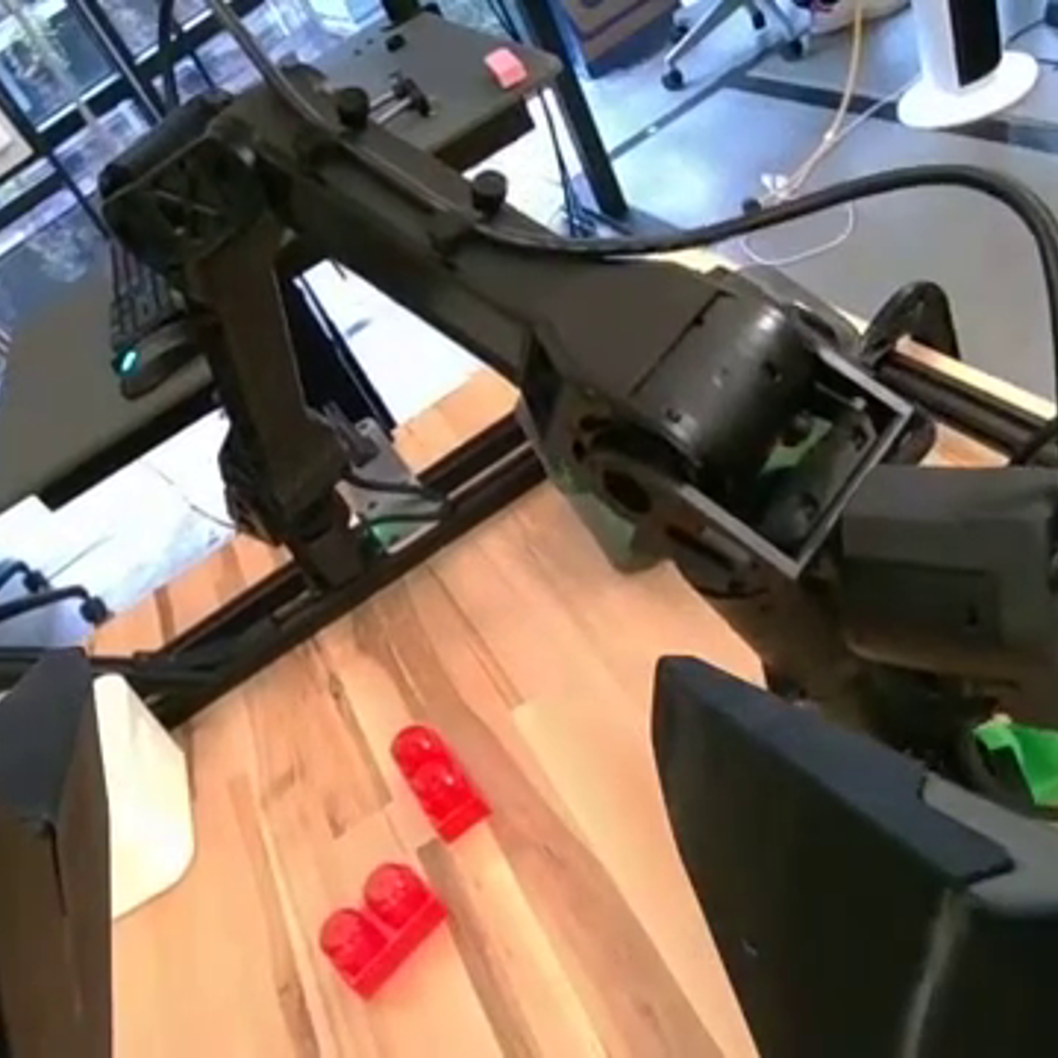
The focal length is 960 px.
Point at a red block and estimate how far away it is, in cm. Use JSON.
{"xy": [371, 936], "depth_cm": 49.3}
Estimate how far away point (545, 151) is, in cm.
312.5
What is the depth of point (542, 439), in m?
0.326
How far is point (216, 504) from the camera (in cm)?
265.1
